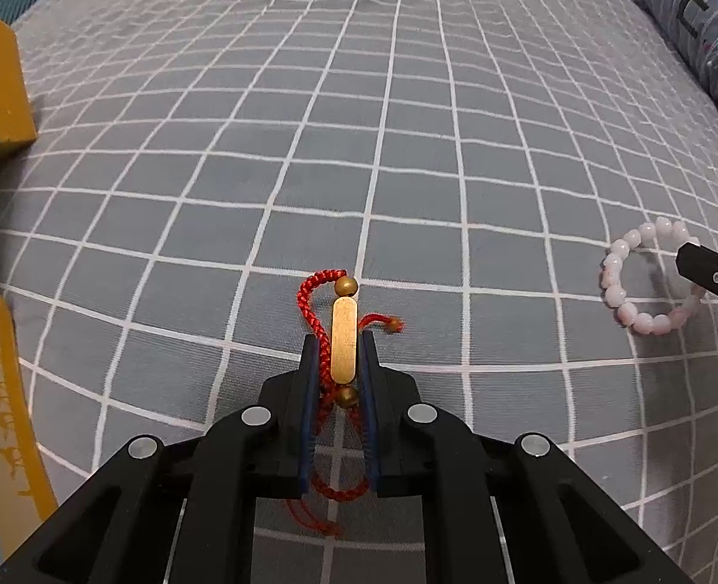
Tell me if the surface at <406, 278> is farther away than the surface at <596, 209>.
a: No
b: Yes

a

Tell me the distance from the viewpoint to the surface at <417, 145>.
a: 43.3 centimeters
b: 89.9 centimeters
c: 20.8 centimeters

c

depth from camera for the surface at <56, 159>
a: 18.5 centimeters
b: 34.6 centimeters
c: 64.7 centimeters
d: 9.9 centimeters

a

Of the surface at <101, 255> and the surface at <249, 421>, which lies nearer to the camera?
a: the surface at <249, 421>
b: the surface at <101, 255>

a

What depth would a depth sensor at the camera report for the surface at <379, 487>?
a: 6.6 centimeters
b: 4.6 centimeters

a

